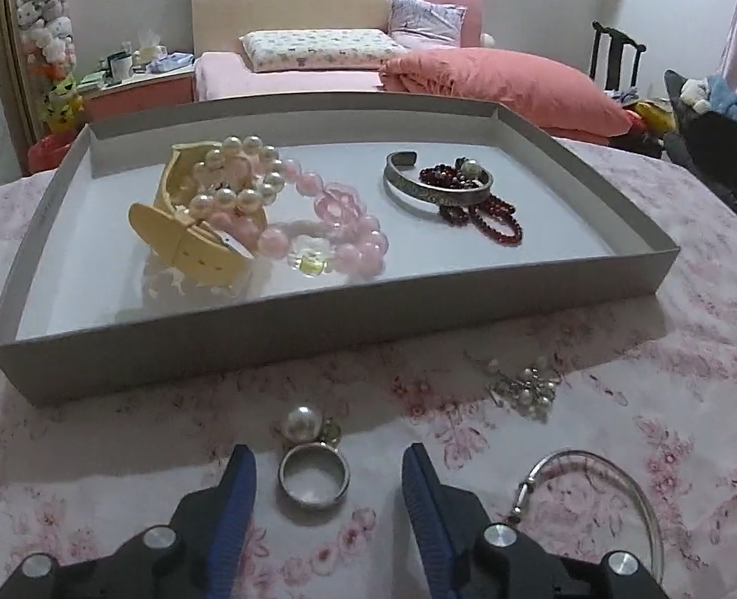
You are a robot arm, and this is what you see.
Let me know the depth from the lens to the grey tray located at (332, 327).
14.2 centimetres

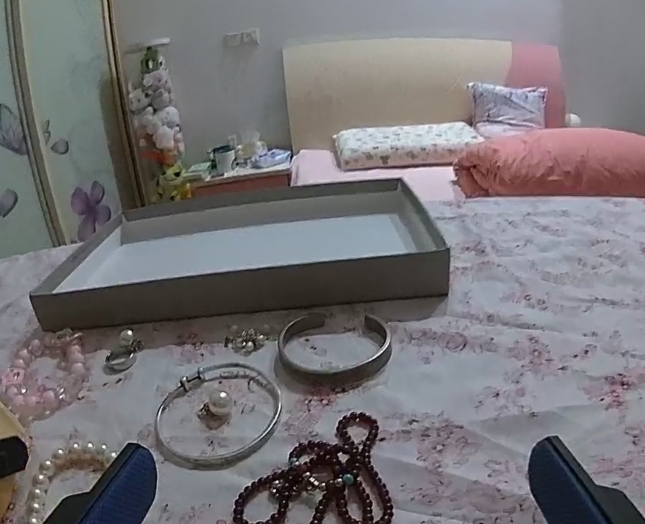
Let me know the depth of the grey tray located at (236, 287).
29.8 centimetres

